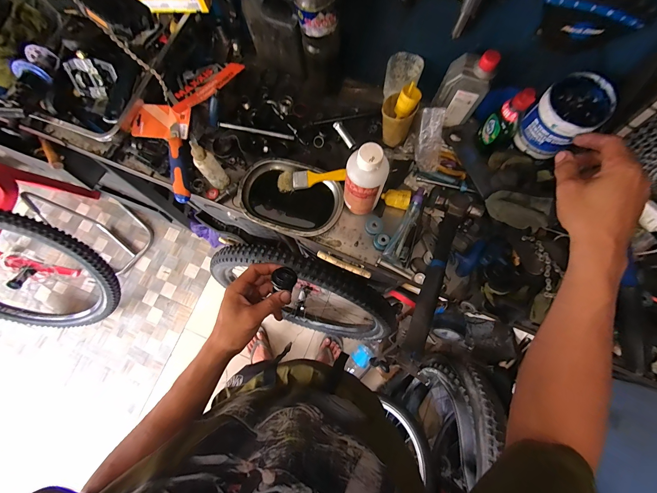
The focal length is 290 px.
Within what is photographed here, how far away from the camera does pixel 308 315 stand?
132.5 cm

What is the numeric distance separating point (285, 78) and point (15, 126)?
652 millimetres

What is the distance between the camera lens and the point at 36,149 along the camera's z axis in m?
0.949

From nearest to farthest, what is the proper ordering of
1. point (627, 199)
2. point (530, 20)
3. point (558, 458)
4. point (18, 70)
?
point (558, 458) < point (627, 199) < point (530, 20) < point (18, 70)

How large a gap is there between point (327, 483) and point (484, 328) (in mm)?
1012

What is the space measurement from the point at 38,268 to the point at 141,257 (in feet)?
1.267

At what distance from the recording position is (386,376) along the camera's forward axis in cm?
130.6

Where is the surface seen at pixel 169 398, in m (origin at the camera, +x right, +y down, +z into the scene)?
(-0.211, 0.203, 0.381)

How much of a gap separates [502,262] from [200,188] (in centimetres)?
64.0

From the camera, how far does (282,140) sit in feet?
2.101

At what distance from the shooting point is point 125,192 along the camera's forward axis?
1.284 metres

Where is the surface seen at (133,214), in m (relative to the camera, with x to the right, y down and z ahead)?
(-1.082, -0.176, 1.588)

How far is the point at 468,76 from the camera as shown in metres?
0.520

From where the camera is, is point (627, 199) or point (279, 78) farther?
point (279, 78)

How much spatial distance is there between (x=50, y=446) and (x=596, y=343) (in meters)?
2.135

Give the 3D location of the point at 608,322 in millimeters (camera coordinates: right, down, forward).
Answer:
(299, 81, 306)

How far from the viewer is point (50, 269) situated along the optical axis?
4.239ft

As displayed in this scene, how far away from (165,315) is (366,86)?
1.384 metres

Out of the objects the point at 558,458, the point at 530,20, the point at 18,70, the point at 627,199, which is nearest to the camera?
the point at 558,458

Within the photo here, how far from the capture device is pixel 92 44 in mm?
594

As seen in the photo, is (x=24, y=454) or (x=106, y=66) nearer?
(x=106, y=66)

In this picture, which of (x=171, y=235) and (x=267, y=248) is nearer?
(x=267, y=248)

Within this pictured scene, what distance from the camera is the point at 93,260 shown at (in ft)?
3.793
